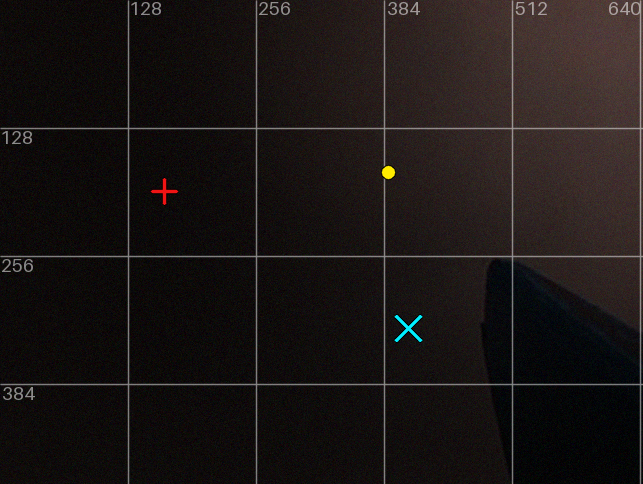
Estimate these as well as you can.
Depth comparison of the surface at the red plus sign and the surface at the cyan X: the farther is the surface at the cyan X.
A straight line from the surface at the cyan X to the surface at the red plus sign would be 5.9 centimetres long.
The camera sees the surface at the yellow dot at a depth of 17.1 centimetres.
